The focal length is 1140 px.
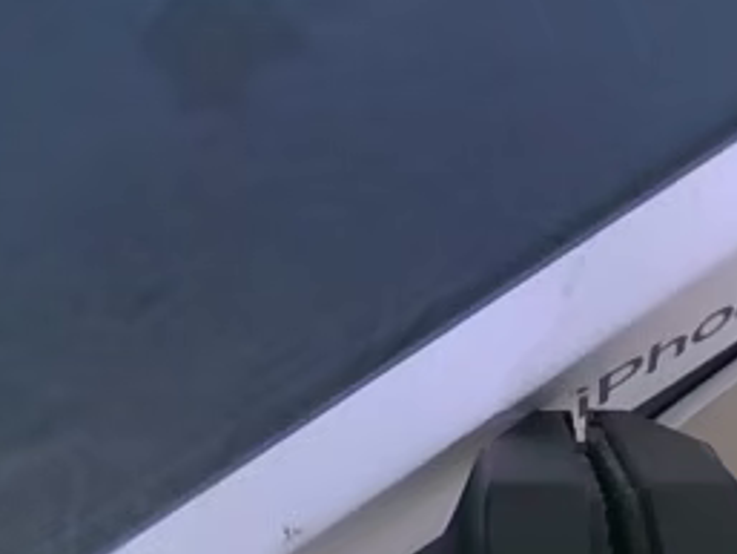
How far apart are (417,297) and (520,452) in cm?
2.1

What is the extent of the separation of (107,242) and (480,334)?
3.5cm

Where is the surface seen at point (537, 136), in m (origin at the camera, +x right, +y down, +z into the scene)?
(0.015, -0.012, 0.102)

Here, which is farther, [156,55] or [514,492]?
[156,55]

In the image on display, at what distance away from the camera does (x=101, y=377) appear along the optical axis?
0.10 m

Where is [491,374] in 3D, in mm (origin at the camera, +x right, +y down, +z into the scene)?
(10, 8, 91)

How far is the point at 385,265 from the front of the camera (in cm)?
9.9

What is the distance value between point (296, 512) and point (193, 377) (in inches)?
0.58

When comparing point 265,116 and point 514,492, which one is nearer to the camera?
point 514,492

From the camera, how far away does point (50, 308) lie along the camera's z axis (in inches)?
3.97

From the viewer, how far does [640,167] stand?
0.321ft

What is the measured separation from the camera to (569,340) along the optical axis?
0.298 feet

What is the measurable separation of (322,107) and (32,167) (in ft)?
0.09

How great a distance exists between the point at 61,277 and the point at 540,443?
0.05m

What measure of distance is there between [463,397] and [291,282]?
0.02 metres

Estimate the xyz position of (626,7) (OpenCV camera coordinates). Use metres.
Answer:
(0.024, -0.025, 0.106)

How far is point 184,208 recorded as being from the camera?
0.342ft

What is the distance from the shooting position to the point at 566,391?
0.306ft

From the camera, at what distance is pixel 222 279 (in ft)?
0.33

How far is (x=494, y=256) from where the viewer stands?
97mm
